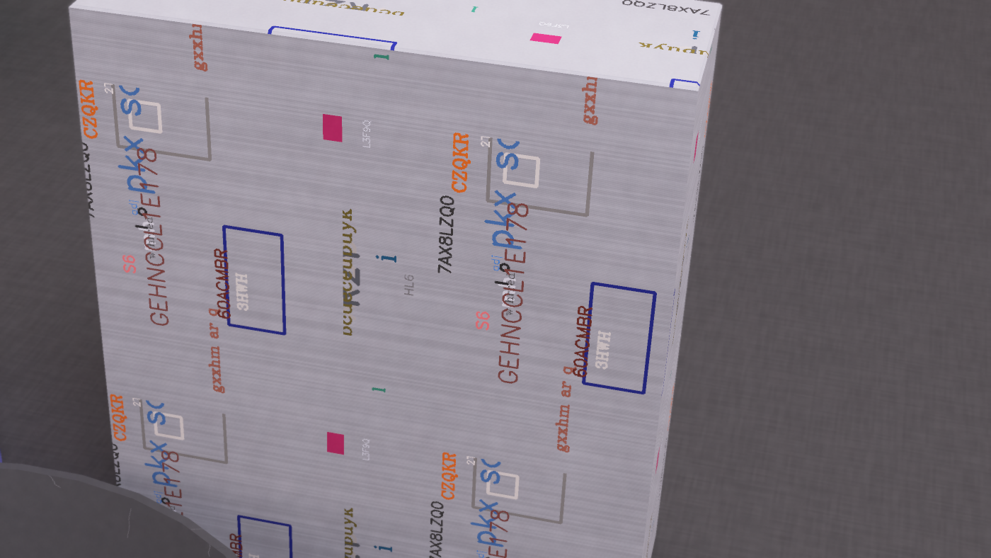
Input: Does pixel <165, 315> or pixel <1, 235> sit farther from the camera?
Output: pixel <1, 235>
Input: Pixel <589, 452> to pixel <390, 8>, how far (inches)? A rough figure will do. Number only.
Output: 6
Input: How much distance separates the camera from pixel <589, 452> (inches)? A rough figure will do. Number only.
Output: 19
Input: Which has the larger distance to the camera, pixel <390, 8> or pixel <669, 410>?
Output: pixel <669, 410>
